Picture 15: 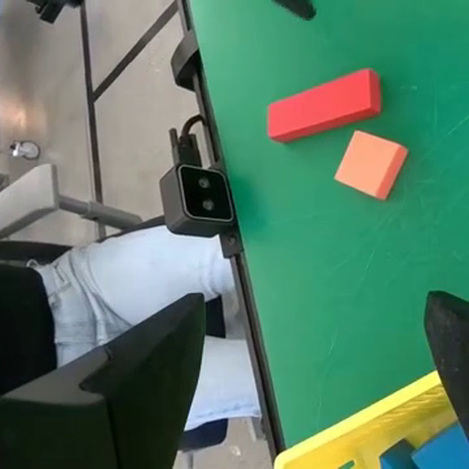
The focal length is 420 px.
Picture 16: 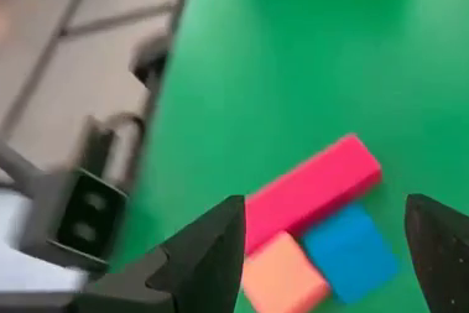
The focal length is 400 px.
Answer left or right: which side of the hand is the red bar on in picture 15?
right
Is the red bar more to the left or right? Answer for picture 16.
right
